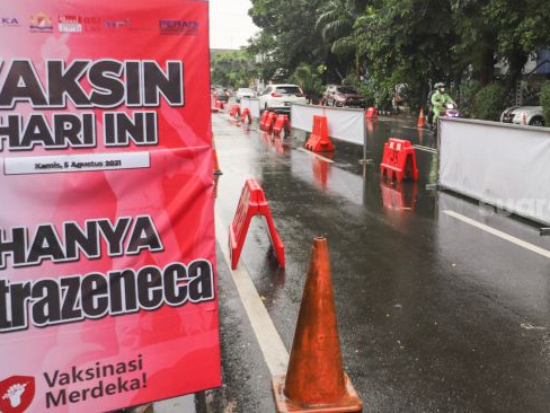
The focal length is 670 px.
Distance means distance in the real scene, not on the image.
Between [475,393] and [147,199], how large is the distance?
2269 mm

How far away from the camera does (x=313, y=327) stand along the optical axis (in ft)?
12.4

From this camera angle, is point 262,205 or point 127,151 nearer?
point 127,151

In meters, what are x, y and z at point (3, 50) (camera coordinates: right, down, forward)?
(-1.18, -0.68, 2.92)

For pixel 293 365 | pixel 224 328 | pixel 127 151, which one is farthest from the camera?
pixel 224 328

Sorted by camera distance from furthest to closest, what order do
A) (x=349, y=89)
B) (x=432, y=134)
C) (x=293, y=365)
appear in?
(x=349, y=89), (x=432, y=134), (x=293, y=365)

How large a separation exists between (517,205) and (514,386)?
5.12m

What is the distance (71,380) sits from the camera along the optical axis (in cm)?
325

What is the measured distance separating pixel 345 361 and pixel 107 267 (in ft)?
6.22

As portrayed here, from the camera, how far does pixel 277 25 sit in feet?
165

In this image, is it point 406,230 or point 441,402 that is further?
point 406,230

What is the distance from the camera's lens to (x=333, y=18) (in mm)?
40795

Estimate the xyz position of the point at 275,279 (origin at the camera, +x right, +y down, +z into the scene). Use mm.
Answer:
(6, 689, 6303)

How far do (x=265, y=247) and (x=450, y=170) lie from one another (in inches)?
176

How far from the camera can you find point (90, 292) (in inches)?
128

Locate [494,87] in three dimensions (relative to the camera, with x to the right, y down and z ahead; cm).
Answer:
(856, -464, 2575)

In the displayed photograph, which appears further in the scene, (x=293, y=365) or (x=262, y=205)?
(x=262, y=205)

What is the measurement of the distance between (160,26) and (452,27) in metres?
24.9

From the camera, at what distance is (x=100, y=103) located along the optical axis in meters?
3.13

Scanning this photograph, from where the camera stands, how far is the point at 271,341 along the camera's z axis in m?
4.80

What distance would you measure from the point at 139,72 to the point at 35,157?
2.02 feet

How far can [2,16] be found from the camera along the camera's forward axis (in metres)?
2.91

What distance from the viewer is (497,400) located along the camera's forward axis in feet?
12.7
